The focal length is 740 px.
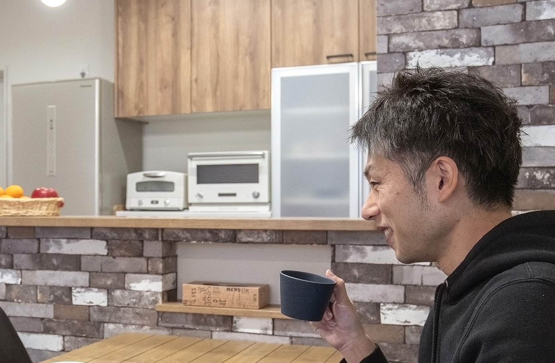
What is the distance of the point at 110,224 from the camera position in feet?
7.83

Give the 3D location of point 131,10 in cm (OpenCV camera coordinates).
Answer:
(-94, -109, 478)

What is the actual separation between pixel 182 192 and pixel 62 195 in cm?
85

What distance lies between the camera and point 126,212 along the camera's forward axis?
4751 mm

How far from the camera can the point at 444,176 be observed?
3.45 feet

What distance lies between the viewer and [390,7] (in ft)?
7.14

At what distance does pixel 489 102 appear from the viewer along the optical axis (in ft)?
3.49

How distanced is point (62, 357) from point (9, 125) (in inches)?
136

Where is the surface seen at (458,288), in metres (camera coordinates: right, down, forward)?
(0.24, 0.15, 1.04)

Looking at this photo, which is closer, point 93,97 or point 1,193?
point 1,193

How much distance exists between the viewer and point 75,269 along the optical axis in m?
2.51

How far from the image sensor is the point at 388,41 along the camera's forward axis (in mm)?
2175

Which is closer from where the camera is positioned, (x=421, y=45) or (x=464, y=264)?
(x=464, y=264)

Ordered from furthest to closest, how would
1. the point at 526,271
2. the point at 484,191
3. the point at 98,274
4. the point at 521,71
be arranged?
the point at 98,274 > the point at 521,71 > the point at 484,191 > the point at 526,271

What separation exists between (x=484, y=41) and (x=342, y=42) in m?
2.28

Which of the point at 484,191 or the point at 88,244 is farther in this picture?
the point at 88,244

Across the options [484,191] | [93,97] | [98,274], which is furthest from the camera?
[93,97]

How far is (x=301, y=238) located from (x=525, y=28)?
84cm

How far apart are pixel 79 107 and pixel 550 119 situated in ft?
11.2

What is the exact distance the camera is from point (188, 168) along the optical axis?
474 centimetres

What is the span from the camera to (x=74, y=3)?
529 cm

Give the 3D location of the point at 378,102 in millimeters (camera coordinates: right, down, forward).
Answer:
(144, -112, 1126)

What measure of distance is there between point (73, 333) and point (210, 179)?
2144 mm
